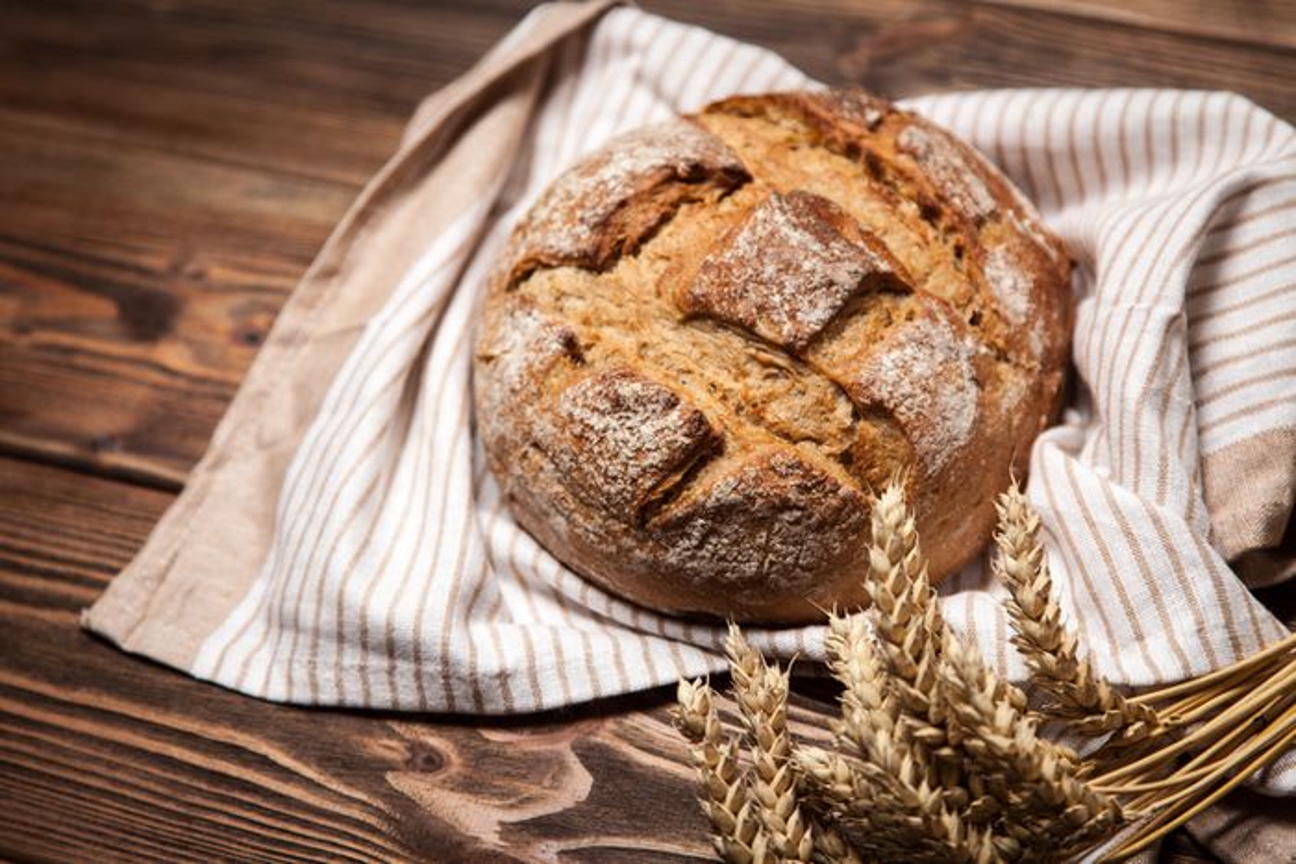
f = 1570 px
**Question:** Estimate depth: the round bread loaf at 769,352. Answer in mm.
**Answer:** ~539 mm.

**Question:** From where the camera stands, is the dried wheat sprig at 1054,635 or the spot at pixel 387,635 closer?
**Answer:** The dried wheat sprig at 1054,635.

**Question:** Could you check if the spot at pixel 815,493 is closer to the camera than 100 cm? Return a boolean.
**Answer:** True

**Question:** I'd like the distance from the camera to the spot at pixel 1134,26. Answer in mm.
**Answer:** ~715 mm.

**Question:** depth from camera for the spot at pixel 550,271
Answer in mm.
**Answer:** ~577 mm.

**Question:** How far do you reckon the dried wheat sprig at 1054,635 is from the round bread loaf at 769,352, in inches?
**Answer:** ~5.4 in.

